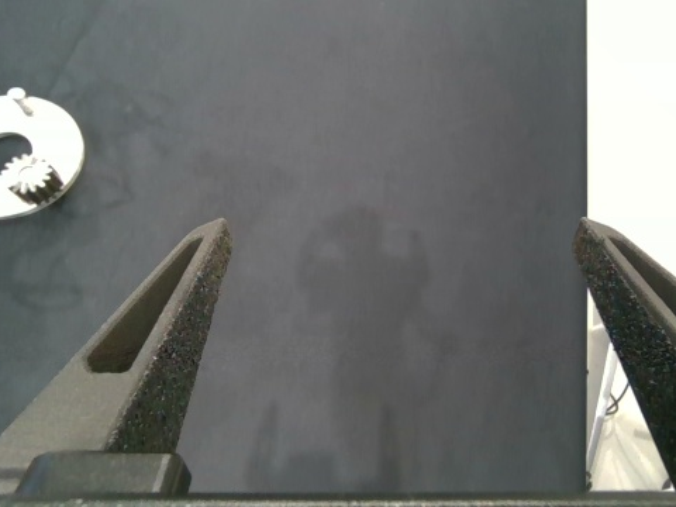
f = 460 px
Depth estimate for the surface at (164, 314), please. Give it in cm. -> 9.1 cm
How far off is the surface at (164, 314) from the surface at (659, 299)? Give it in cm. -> 10.1 cm
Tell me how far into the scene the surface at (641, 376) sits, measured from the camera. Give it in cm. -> 9.0 cm
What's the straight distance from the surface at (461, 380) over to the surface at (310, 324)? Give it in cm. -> 15.7 cm
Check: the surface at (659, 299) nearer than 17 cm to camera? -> yes
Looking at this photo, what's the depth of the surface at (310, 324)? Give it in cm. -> 44.7 cm
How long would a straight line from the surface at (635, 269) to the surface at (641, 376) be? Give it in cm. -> 2.5 cm
